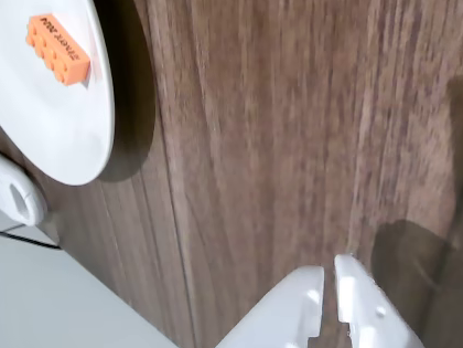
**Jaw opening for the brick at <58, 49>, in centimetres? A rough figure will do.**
I'd put it at 2 cm.

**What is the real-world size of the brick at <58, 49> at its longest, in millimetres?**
Somewhere around 42 mm.

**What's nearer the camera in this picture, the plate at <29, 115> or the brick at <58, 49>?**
The brick sits closer.

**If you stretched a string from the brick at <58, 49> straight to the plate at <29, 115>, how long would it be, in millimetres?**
About 104 mm apart.

